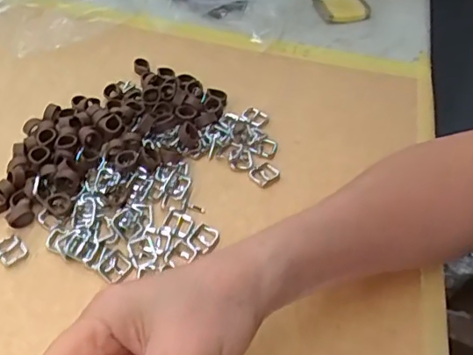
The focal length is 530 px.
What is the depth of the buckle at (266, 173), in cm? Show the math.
Endpoints: (252, 181), (275, 167)
Physical span: about 2.3 cm
Span in pixels = sqrt((275 - 252)^2 + (181 - 167)^2) = 27 px
Depth = focal length * physical span / span in pixels = 530 * 2.3 / 27 = 45.1 cm
